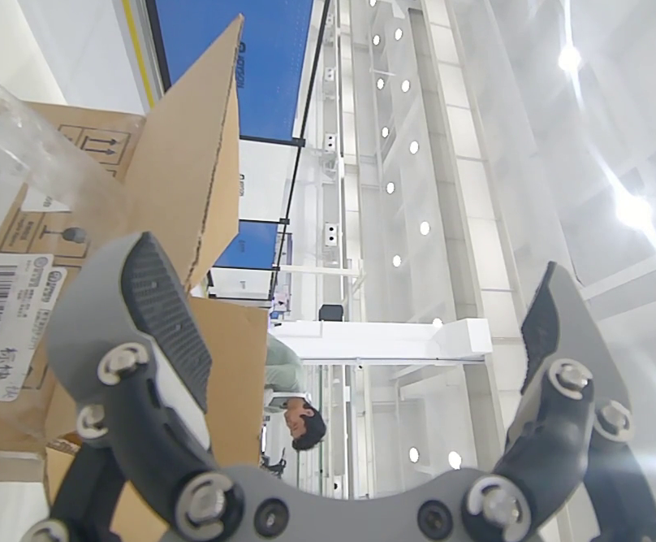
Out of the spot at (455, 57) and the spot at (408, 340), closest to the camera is the spot at (408, 340).
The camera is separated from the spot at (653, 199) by 3.75 m.
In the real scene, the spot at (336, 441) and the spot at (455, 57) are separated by 7.12 m, point to point.
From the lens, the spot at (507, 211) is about 5.88 m away.
